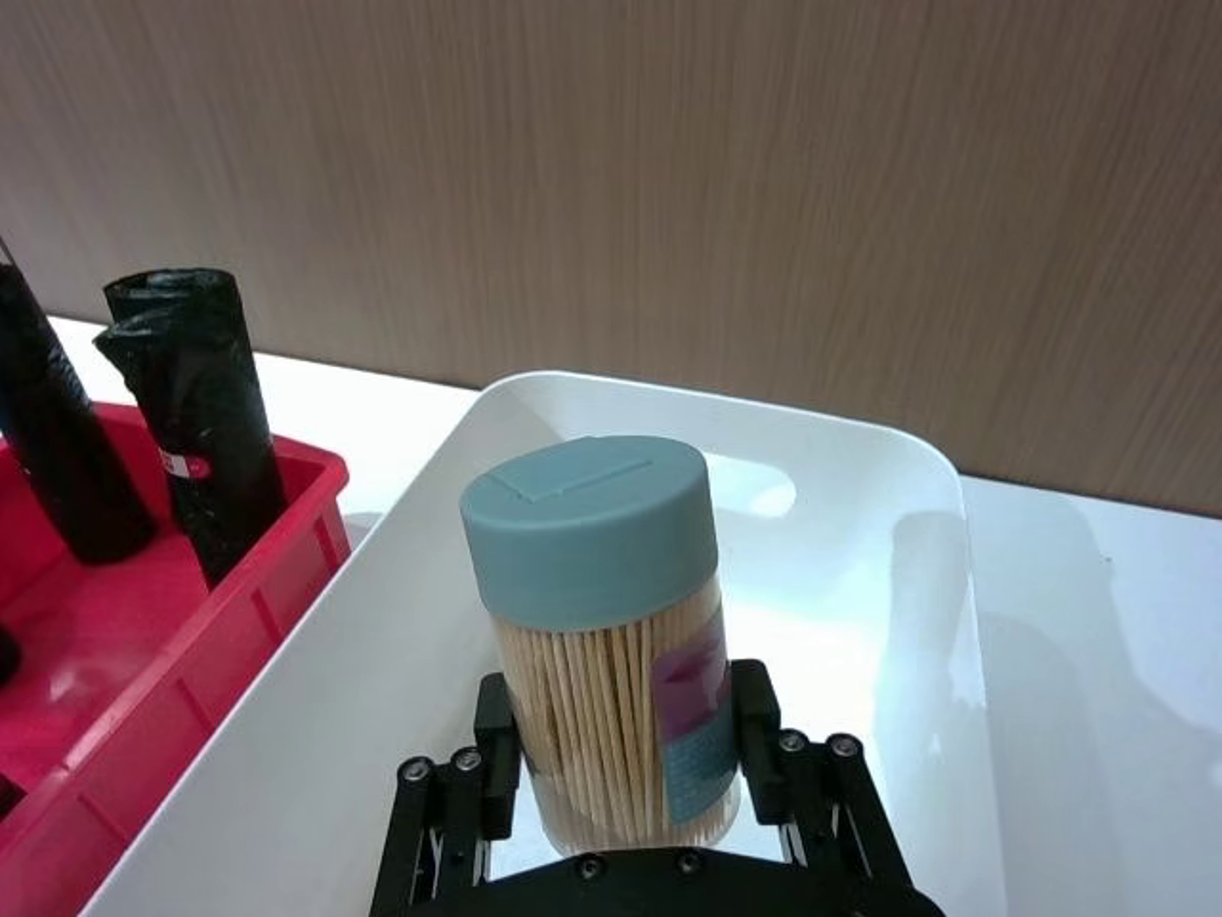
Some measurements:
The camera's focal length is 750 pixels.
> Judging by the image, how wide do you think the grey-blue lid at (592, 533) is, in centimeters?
About 4.2 centimeters
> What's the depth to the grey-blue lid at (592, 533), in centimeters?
About 11.9 centimeters
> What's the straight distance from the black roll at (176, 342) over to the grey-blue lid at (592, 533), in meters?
About 0.239 meters
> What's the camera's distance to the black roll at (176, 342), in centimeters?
About 28.5 centimeters
